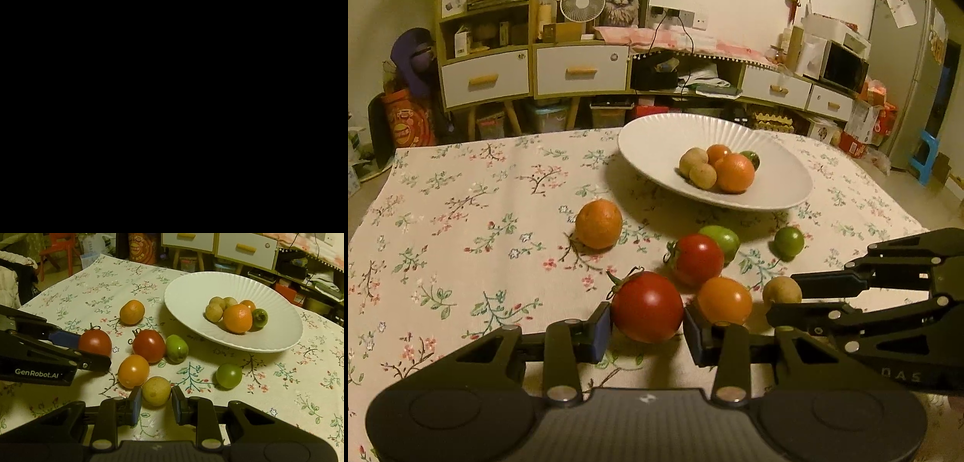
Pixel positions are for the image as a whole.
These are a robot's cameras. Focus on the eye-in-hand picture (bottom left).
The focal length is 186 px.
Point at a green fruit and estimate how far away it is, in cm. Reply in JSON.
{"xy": [177, 348], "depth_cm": 20.3}
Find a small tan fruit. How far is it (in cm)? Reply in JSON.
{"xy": [156, 390], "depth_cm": 14.5}
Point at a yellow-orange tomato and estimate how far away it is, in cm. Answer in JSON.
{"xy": [133, 371], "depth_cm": 17.6}
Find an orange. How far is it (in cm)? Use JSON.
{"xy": [132, 311], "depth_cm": 25.4}
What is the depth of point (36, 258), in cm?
170.2
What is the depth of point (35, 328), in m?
0.165
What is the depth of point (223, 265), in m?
1.077
